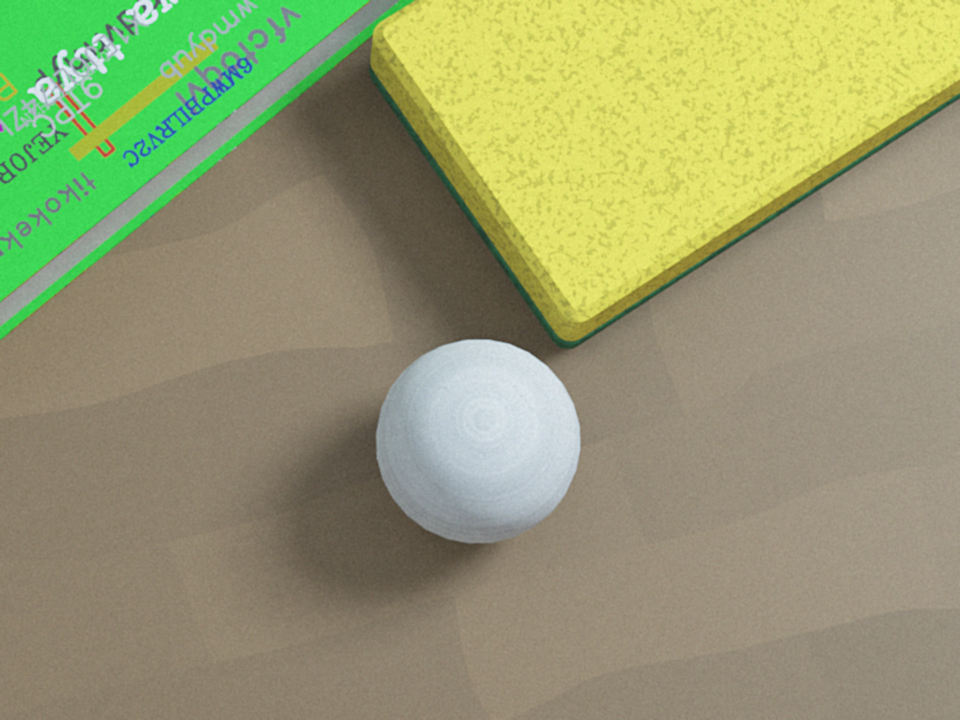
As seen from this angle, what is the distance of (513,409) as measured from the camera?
65.8 centimetres

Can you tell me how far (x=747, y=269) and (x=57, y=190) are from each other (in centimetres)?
14.2

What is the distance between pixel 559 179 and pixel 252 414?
0.255 feet

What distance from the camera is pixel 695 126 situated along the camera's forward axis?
688 millimetres

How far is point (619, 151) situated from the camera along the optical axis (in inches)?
27.00

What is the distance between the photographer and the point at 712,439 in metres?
0.699

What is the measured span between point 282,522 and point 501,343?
59 mm

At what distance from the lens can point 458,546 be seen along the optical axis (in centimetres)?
69.1

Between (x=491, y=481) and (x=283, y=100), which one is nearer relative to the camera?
(x=491, y=481)

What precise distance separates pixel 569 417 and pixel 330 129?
0.086 meters

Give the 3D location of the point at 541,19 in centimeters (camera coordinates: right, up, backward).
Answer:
(1.2, 6.8, -69.1)

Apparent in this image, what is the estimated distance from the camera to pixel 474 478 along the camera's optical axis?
2.155 feet

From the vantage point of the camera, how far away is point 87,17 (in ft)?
2.246

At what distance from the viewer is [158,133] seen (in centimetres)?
68.0

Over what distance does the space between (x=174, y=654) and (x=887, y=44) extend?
0.614ft

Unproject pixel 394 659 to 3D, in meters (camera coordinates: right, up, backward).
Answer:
(-0.017, -0.059, -0.685)

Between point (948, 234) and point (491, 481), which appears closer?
point (491, 481)

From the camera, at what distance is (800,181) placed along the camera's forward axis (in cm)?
68.9

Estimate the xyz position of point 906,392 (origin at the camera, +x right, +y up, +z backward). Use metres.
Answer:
(0.087, -0.007, -0.704)

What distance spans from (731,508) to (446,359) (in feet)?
0.234
